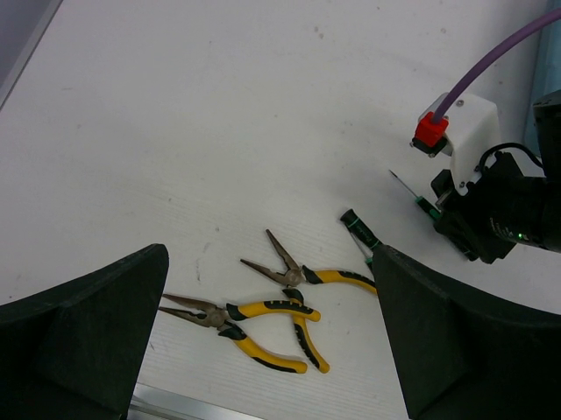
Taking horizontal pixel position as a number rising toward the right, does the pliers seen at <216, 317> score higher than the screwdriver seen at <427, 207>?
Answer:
no
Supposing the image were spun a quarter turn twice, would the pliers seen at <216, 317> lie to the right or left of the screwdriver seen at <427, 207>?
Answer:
right
